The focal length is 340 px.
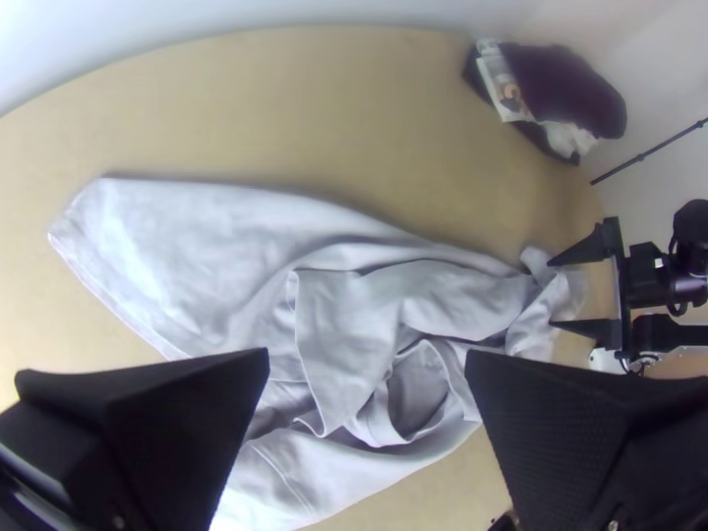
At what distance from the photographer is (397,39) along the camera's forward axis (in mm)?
484

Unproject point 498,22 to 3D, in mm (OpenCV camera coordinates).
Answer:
(402, -699, 719)

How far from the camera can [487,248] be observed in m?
0.407

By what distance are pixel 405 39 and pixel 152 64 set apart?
1.340 feet

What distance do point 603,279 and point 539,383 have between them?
617 mm

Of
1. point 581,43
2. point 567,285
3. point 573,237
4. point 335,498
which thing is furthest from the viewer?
point 581,43

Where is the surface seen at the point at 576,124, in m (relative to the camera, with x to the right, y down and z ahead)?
(0.382, -0.248, 0.457)

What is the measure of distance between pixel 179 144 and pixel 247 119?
7.9 centimetres

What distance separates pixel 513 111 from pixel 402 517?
2.006 feet

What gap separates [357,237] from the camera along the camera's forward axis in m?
0.333

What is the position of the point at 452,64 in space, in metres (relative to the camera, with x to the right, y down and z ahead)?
(0.175, -0.366, 0.518)

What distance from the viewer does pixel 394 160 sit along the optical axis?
1.285 feet

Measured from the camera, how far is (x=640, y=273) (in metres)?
0.269

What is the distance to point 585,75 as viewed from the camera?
0.430 metres

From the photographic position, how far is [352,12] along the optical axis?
520 millimetres

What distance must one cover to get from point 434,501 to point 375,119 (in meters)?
0.451

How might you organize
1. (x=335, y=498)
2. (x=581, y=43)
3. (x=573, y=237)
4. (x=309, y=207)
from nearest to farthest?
(x=335, y=498)
(x=309, y=207)
(x=573, y=237)
(x=581, y=43)

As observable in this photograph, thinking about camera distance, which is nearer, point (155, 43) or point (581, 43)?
point (155, 43)

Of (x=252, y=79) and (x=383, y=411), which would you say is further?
(x=252, y=79)

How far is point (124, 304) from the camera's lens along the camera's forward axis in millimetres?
241

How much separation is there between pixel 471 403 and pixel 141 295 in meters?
0.329

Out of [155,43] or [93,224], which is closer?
[93,224]

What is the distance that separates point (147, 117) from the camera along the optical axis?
0.292m
